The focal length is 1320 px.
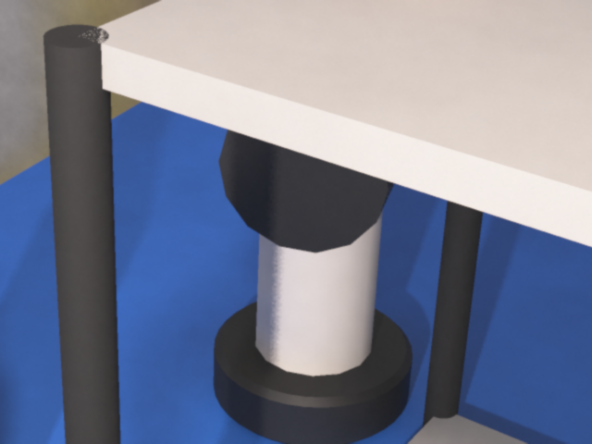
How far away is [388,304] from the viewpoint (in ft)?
2.906

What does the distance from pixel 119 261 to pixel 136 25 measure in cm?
53.2

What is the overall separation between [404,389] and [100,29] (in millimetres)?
420

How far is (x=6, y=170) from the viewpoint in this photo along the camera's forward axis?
2234mm

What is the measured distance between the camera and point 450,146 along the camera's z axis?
0.335 meters

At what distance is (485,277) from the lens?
92.3 cm

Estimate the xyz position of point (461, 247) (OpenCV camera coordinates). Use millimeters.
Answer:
(87, 13, 701)

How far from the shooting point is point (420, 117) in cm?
35.0

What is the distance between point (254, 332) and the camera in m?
0.787

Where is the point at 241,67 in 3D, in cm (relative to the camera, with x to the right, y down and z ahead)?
(-1.5, -4.4, 37.5)

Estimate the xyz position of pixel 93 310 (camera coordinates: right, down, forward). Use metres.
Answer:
(-0.066, 0.029, 0.427)

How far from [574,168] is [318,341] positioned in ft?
1.394

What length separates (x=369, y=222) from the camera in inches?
26.68

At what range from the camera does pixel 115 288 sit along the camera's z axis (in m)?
0.432

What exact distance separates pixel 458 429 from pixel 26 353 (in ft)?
0.889

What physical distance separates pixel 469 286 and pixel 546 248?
0.263m

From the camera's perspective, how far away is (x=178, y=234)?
957 mm
